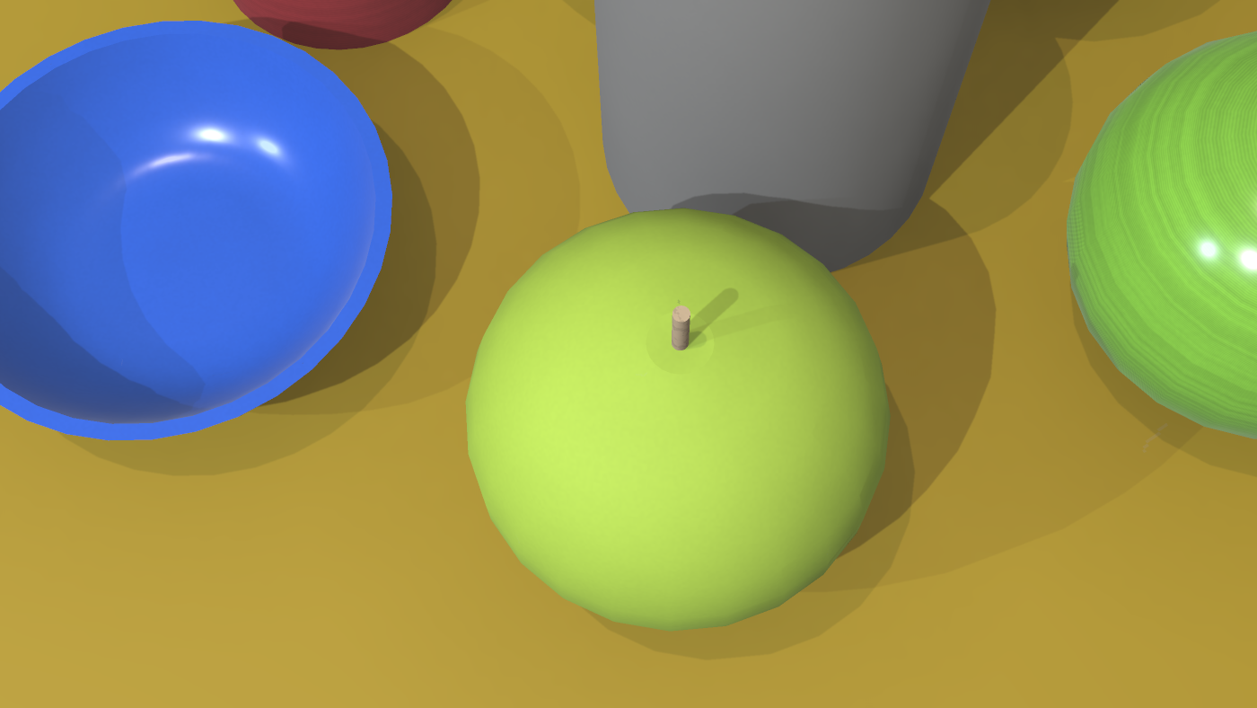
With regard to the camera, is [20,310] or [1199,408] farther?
[20,310]

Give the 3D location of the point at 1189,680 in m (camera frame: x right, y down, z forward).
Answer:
(0.097, 0.057, 0.257)

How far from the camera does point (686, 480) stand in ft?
0.69

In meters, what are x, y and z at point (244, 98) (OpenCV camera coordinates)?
(-0.075, -0.050, 0.291)

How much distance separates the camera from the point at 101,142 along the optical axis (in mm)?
291

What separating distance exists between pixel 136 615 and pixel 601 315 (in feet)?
0.36

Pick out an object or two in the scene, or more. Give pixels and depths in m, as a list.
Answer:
- bowl (180, 227): 0.289 m

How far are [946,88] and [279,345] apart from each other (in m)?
0.13

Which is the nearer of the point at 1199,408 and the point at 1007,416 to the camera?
the point at 1199,408

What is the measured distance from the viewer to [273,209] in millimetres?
291

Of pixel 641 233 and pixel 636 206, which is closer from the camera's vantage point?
pixel 641 233

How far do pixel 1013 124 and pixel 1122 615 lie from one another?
0.10 metres

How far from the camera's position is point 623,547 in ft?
0.71

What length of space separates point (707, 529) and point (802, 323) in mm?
34

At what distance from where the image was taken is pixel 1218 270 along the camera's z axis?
228mm

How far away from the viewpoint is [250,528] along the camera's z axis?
0.27 metres

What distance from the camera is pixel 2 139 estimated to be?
0.918 feet

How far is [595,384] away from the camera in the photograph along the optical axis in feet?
0.70
